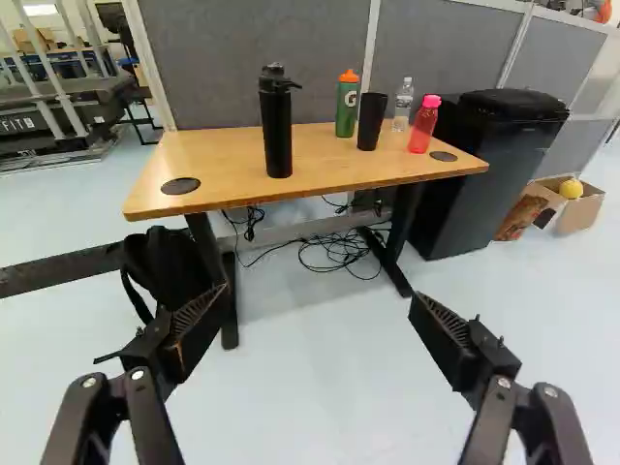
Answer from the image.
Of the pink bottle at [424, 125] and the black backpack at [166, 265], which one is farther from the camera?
the black backpack
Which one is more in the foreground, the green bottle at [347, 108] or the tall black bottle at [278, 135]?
the tall black bottle
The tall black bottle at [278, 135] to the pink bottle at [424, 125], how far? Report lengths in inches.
approx. 19.9 inches
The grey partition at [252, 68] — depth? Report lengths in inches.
approx. 35.8 inches
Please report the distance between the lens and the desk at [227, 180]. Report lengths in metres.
approx. 0.630 metres
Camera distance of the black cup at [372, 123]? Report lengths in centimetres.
approx. 76.2 centimetres
